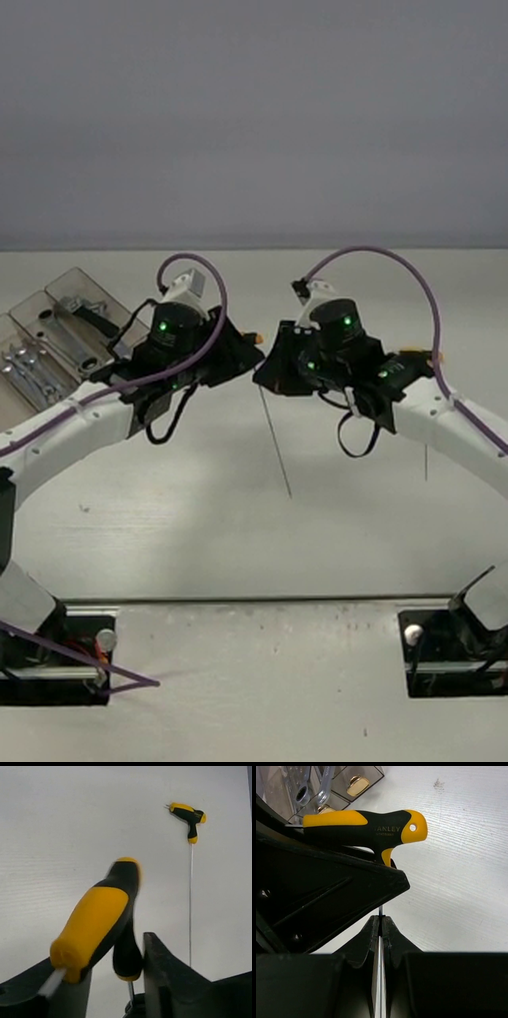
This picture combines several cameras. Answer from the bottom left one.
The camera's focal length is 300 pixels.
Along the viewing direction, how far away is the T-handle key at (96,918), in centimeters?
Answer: Maybe 9.5 centimeters.
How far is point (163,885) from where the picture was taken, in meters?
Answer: I'd estimate 0.421 meters.
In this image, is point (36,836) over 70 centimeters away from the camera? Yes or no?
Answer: no
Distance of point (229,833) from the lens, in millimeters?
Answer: Maybe 554 millimeters.
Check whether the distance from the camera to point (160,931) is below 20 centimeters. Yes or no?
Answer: no
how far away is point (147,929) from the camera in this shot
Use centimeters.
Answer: Roughly 39.6 centimeters from the viewpoint.
